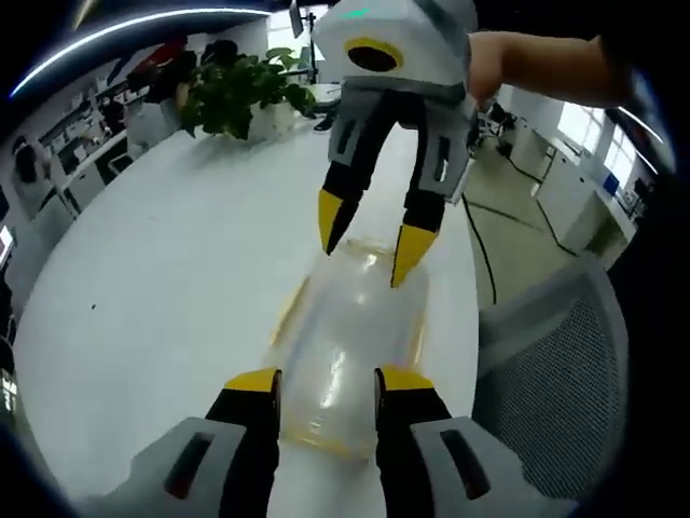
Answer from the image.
Between the spot at 246,387 and the spot at 491,420, the lens is nearest to the spot at 246,387.
The spot at 325,414 and the spot at 491,420 sit about 19.5 cm from each other.
As far as I can tell, the spot at 325,414 is 18.6 cm from the camera.
The spot at 343,226 is at a depth of 18.6 cm.
